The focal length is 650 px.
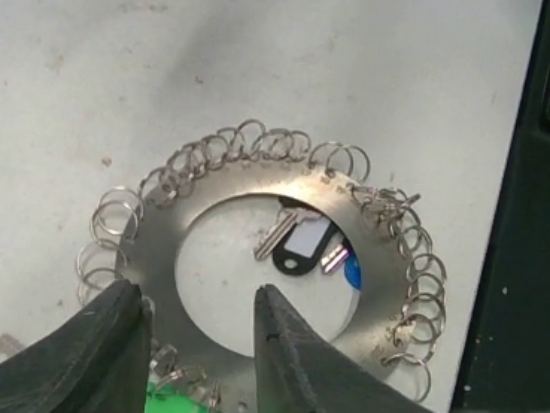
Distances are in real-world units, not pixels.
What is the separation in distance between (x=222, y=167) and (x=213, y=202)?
2.3 cm

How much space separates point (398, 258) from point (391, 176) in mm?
52

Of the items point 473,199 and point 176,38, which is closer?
point 473,199

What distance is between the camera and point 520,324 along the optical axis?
316mm

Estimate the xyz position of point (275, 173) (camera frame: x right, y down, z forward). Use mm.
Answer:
(-1, -17, 339)

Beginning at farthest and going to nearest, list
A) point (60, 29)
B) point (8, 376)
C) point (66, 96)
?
point (60, 29)
point (66, 96)
point (8, 376)

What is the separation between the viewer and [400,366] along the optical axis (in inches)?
11.46

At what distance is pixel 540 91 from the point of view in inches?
16.29

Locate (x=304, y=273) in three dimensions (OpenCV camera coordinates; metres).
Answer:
(0.013, 0.032, 0.309)

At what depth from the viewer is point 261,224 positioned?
0.32 meters

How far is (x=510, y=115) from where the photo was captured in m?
0.40

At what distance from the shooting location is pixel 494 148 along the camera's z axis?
37.8 cm

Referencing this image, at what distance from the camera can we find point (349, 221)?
1.077 ft

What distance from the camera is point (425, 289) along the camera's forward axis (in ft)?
1.04

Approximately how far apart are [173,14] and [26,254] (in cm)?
18.4

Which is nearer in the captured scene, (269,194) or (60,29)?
(269,194)

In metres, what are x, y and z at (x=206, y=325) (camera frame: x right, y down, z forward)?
(-0.031, 0.053, 0.285)

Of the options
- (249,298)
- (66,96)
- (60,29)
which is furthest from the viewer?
(60,29)

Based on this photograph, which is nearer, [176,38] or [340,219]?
[340,219]

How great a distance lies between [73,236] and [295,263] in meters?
0.11

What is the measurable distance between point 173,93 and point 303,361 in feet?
0.93

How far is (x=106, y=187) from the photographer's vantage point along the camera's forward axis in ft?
1.03

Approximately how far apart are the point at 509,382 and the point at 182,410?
148 millimetres
